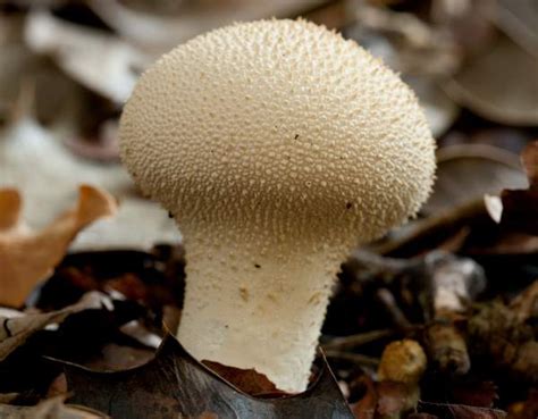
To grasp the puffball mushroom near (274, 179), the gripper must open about 4 centimeters.
